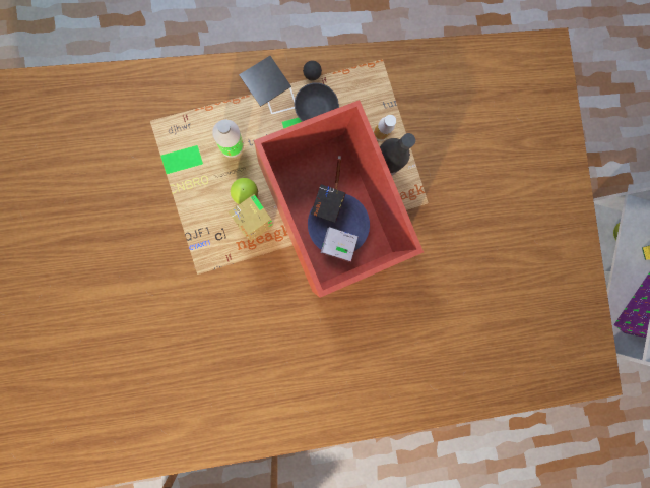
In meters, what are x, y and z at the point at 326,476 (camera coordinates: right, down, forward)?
(0.007, 1.048, 1.969)

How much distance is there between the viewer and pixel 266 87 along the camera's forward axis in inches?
47.11

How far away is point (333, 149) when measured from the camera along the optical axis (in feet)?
3.97

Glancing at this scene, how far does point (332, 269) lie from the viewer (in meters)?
1.20

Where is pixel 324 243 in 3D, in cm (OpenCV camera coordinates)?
(-0.1, -0.1, 115.0)

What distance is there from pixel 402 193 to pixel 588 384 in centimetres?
77.3

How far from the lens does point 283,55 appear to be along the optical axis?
121.2cm

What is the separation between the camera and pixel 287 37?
80.44 inches

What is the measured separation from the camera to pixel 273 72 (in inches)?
47.26

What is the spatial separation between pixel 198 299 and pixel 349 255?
16.46 inches

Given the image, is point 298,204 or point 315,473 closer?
point 298,204

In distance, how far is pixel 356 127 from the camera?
1.06 metres

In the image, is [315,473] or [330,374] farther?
[315,473]

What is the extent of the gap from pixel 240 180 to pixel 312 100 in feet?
1.02

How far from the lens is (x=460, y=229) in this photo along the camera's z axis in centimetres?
124.3

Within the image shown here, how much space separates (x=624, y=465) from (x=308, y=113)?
2270mm

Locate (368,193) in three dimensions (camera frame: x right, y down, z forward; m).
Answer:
(0.120, -0.140, 1.212)

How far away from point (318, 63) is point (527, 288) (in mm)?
863

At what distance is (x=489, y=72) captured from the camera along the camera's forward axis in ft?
4.18

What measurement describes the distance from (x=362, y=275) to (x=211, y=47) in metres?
1.53
